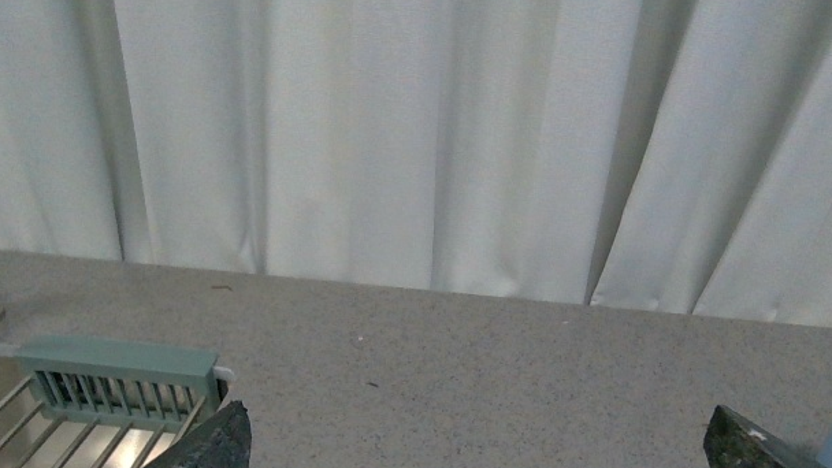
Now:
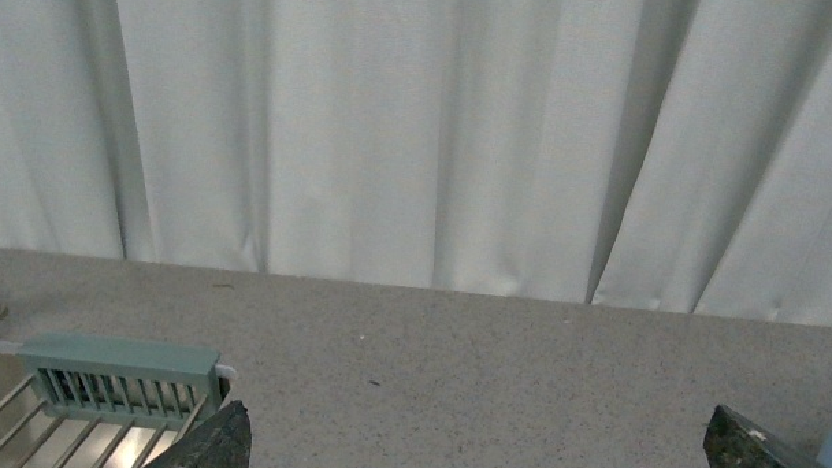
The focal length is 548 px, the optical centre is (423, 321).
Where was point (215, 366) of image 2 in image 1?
[213, 367]
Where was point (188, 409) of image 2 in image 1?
[186, 411]
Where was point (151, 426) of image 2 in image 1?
[149, 428]
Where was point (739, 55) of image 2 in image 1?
[737, 56]
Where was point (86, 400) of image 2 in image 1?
[84, 402]
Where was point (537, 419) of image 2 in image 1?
[535, 420]
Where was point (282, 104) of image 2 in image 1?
[280, 106]
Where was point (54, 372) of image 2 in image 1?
[51, 374]
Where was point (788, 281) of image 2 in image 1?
[787, 281]
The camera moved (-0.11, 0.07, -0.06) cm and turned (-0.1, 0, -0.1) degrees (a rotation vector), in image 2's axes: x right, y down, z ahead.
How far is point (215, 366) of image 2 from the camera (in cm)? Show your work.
Same point in image 1: (213, 367)
Lens distortion: small
With the camera's turn undone = (213, 367) rotated by (0.1, 0, 0.1) degrees = (213, 366)
Shift in x = 213 - 215 = -2 px, too small to triangulate
Estimated depth ~ 49.1 cm
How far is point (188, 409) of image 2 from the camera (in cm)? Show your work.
Same point in image 1: (186, 411)
Lens distortion: small
With the camera's turn undone = (186, 411) rotated by (0.1, 0, 0.1) degrees = (186, 410)
Shift in x = 186 - 188 = -2 px, too small to triangulate
Estimated depth ~ 49.8 cm
